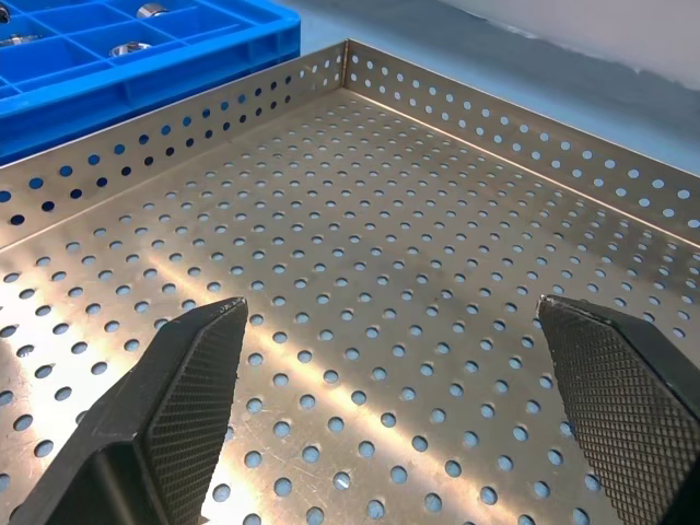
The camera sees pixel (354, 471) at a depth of 0.174 m.
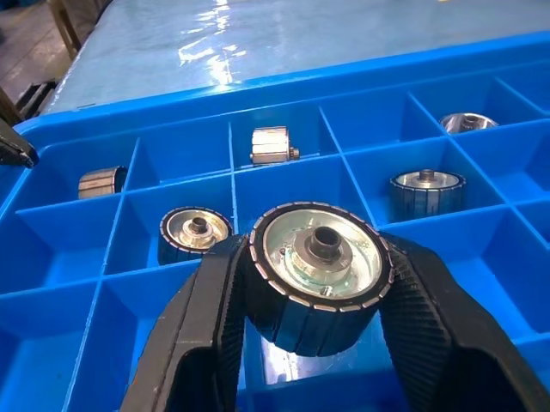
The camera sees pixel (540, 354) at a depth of 0.112 m.
